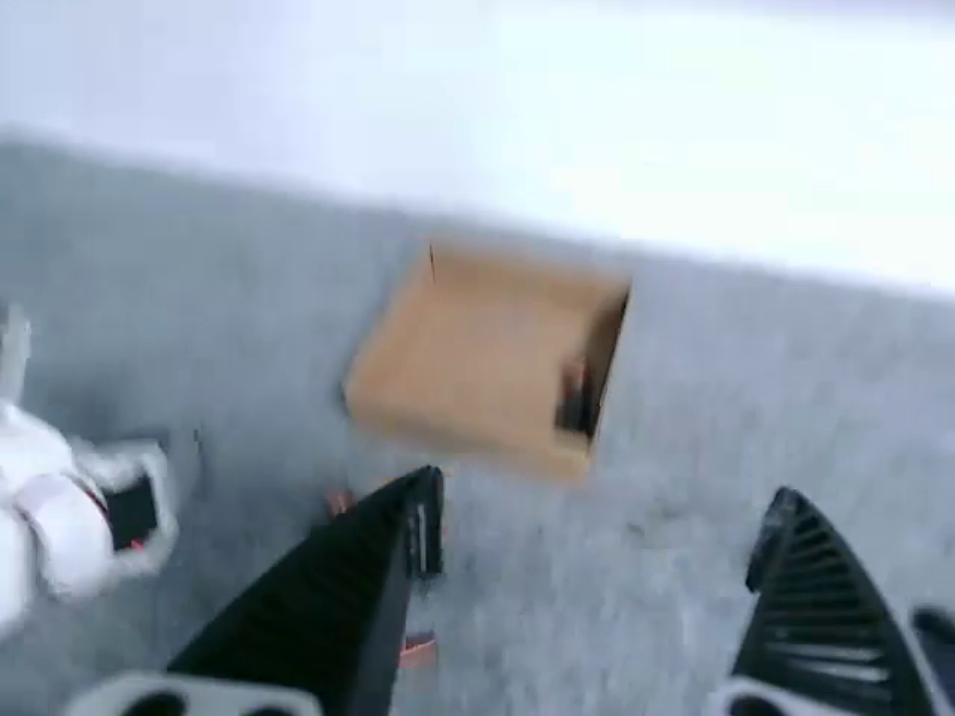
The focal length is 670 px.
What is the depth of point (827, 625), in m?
0.086
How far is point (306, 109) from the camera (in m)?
0.566
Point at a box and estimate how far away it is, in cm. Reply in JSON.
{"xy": [458, 369], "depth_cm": 45.4}
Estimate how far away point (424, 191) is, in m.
0.578
